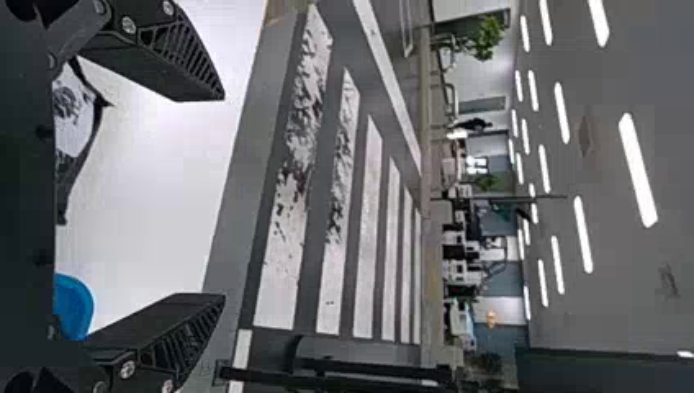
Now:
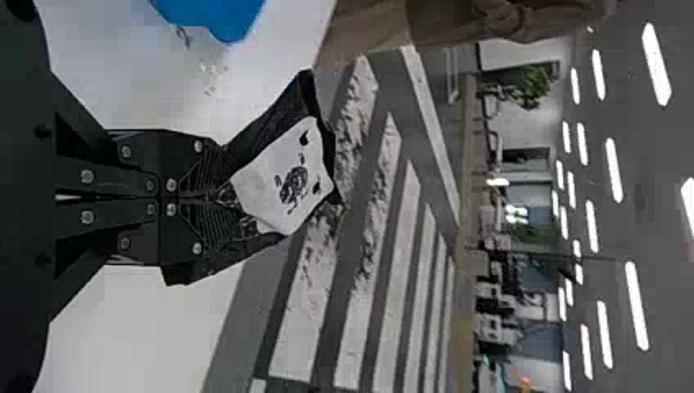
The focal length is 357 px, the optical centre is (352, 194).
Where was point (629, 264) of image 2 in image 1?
[577, 199]
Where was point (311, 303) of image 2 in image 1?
[287, 257]
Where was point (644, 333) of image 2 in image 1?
[589, 258]
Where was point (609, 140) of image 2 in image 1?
[557, 84]
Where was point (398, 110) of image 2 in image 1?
[354, 66]
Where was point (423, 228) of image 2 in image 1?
[388, 182]
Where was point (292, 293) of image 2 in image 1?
[268, 248]
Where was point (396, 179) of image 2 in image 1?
[359, 135]
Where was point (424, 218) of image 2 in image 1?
[389, 172]
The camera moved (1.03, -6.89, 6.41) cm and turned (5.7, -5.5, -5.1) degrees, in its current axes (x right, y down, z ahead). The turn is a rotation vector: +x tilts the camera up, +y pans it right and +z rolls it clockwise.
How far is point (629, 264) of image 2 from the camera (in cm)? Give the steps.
Same point in image 1: (577, 199)
Lens distortion: small
With the camera's turn undone = (577, 199) rotated by (-5.7, 5.5, 5.1) degrees = (627, 260)
Parallax in y = 260 − 264 = -4 px, too small to triangulate
Depth ≈ 539.5 cm
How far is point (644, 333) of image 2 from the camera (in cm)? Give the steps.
Same point in image 1: (589, 258)
Lens distortion: small
With the camera's turn undone = (589, 258) rotated by (-5.7, 5.5, 5.1) degrees = (640, 326)
Parallax in y = 326 − 333 = -7 px, too small to triangulate
Depth ≈ 487.8 cm
